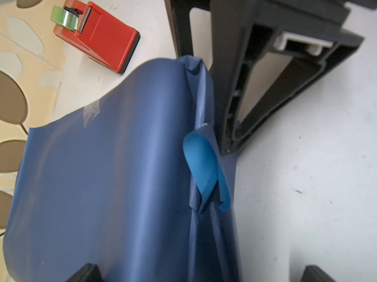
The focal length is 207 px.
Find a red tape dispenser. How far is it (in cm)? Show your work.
Position in the image: (98, 37)
Opposite edges: (54, 6), (131, 55)
Size in the image = sqrt((131 - 54)^2 + (55 - 6)^2) = 91 px
True size ≈ 12.5 cm
Distance from the camera = focal length * true size / size in the image = 207 * 12.5 / 91 = 28.4 cm
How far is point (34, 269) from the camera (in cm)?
15.1
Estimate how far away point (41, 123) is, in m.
0.492
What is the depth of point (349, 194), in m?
0.111
